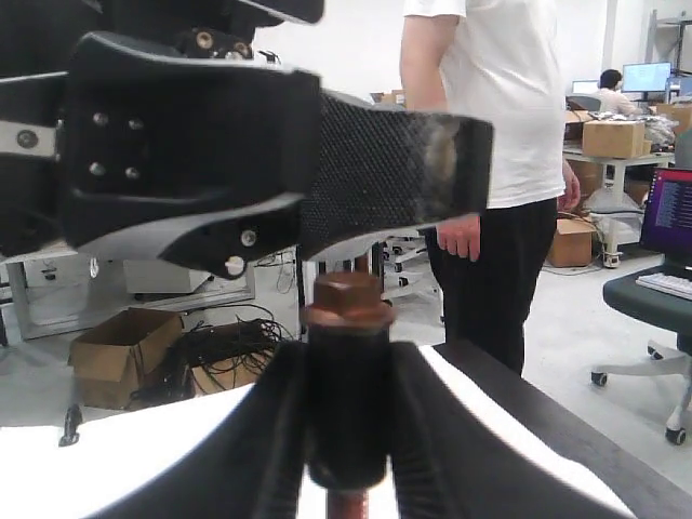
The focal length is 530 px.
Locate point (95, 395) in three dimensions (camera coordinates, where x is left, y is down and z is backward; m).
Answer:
(0.917, 0.586, -1.946)

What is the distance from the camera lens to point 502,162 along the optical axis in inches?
40.33

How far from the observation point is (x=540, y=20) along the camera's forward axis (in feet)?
3.19

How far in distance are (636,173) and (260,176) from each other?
3.63m

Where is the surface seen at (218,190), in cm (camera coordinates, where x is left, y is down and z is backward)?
(2.4, -0.8, -9.9)

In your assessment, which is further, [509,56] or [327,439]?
[509,56]

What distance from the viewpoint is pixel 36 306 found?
9.379 feet

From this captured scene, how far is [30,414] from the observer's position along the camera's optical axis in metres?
1.94

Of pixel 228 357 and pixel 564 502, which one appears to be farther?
pixel 228 357

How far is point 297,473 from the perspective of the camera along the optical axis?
103 millimetres

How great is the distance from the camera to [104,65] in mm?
111

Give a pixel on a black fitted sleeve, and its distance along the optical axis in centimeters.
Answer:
(346, 434), 10.4 centimeters

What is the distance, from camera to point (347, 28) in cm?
417.0

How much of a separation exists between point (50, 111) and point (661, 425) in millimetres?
2016

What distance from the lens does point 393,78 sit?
14.466 ft

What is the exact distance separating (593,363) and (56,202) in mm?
2275

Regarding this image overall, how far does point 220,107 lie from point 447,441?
68 mm

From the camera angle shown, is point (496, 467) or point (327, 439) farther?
point (327, 439)
